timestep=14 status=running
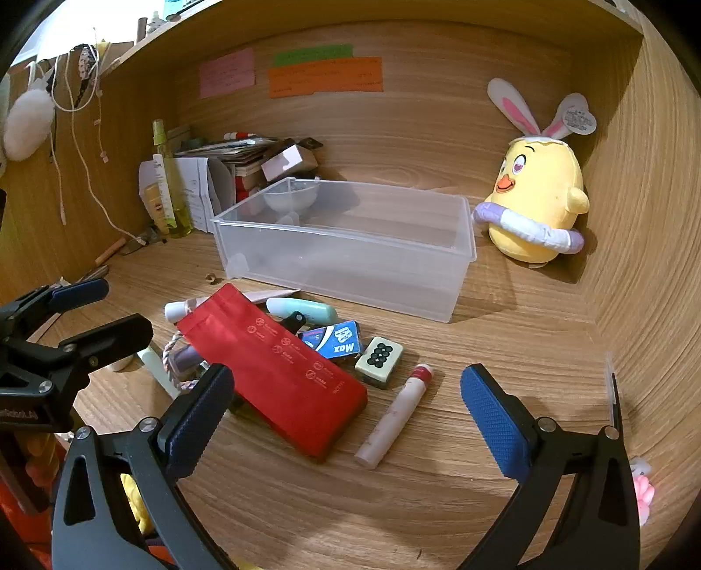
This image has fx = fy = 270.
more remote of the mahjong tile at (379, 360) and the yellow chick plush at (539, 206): the yellow chick plush
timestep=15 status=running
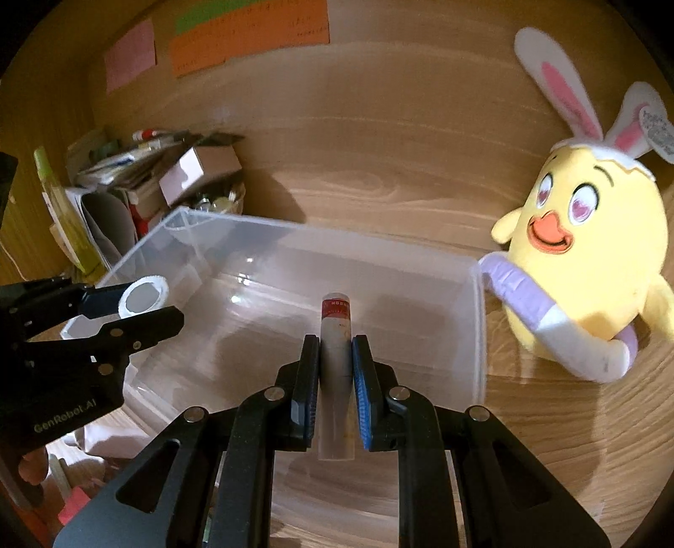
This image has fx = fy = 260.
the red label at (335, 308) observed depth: 13.4 centimetres
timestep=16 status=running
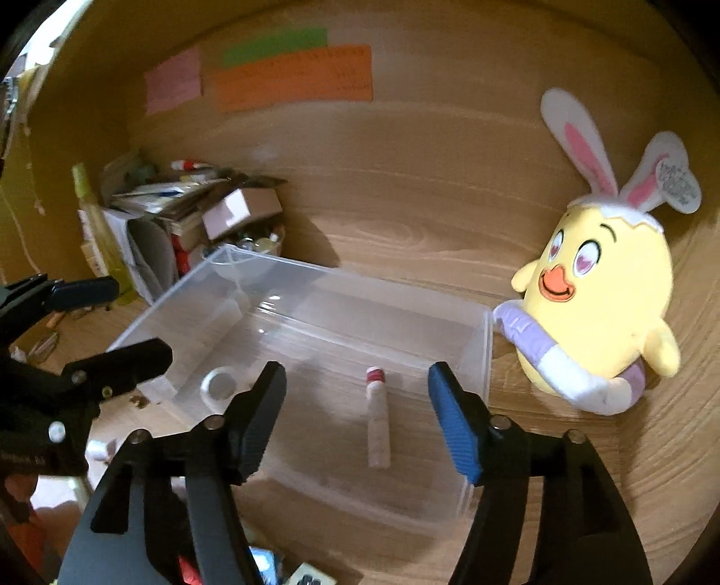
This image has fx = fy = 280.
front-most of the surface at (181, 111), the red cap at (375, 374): the red cap at (375, 374)
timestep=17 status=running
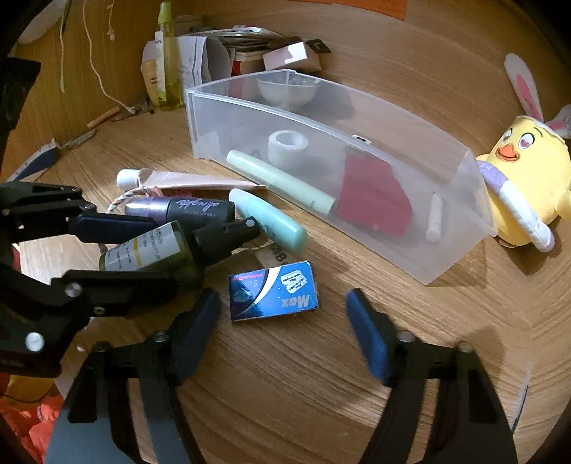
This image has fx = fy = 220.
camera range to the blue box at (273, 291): 11.5 centimetres
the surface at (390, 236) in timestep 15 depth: 29.4 centimetres
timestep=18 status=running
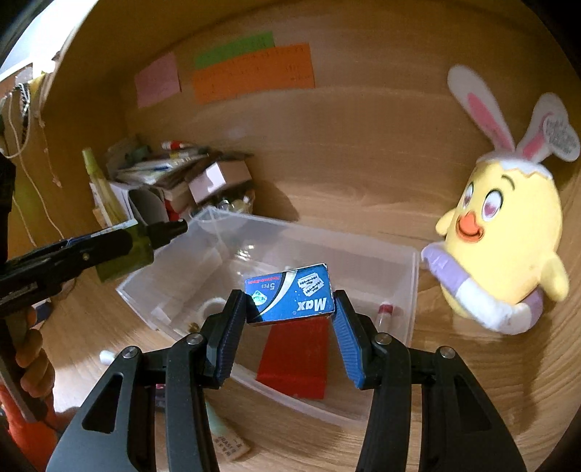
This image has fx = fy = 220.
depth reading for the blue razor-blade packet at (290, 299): 11.2 centimetres
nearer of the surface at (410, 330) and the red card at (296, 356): the surface at (410, 330)
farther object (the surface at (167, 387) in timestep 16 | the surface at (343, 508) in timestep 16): the surface at (167, 387) in timestep 16
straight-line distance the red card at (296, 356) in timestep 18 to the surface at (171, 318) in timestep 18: 16.6 centimetres
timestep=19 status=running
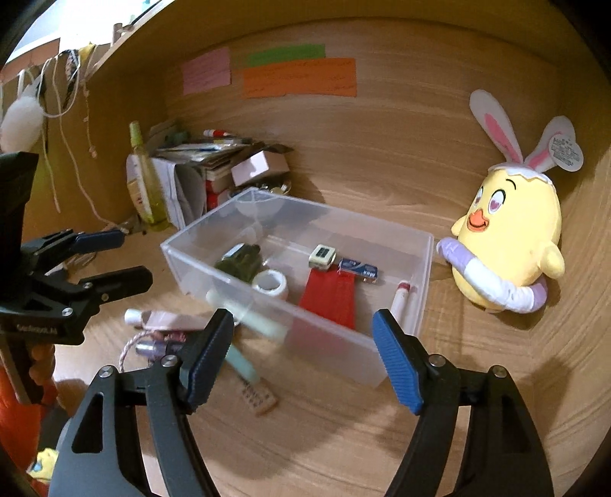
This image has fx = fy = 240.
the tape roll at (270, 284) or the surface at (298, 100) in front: the tape roll at (270, 284)
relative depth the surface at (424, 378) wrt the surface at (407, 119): -21.0 centimetres
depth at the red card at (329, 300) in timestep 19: 24.0 centimetres
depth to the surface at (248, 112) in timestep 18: 29.2 centimetres
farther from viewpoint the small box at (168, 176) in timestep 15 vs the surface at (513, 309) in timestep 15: the small box at (168, 176) in timestep 15
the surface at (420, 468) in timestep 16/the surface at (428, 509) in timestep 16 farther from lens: the surface at (420, 468) in timestep 16
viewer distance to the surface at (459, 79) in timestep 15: 15.8 centimetres
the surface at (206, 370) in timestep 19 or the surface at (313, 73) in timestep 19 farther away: the surface at (313, 73) in timestep 19
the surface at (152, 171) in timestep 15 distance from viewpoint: 20.7 centimetres
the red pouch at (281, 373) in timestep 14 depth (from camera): 15.7 centimetres
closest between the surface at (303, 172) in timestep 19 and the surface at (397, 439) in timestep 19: the surface at (397, 439) in timestep 19
